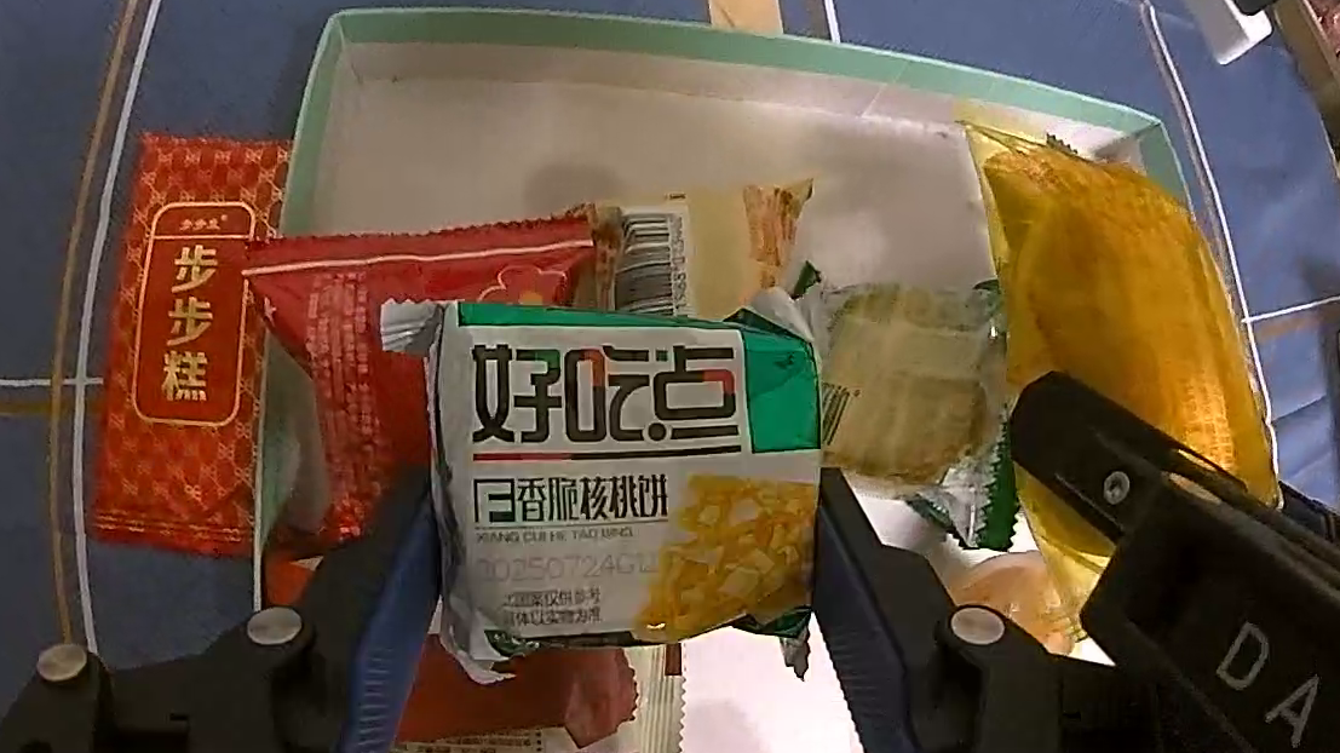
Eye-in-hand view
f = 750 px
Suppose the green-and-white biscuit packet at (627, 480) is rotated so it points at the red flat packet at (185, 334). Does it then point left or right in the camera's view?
Left
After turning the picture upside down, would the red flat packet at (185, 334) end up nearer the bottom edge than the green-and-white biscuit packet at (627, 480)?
Yes
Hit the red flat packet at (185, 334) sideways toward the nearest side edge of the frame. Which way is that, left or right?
Left
